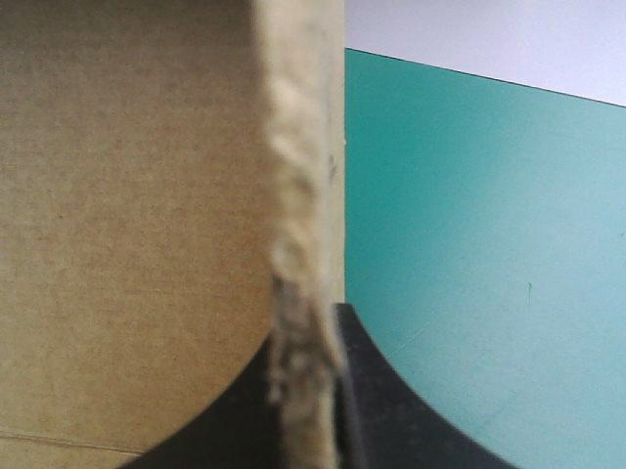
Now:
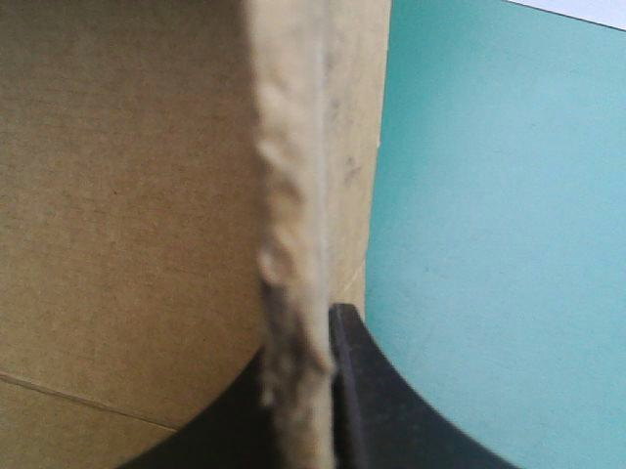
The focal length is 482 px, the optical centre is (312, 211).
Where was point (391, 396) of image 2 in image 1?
on the gripper
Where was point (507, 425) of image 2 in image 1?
hidden
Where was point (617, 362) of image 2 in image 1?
[433, 294]
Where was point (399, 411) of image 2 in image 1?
on the gripper
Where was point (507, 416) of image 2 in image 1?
hidden
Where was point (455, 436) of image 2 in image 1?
on the gripper
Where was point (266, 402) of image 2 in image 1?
on the gripper
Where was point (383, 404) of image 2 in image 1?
on the gripper
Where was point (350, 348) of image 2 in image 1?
on the gripper
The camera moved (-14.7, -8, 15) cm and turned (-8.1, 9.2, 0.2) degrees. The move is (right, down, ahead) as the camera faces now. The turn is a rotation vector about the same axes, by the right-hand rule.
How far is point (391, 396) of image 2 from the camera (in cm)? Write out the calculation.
In image 1: it moves with the camera, so can't triangulate
Depth ≈ 7.9 cm
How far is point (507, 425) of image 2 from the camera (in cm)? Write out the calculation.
In image 1: hidden, so can't triangulate
Depth ≈ 28.9 cm
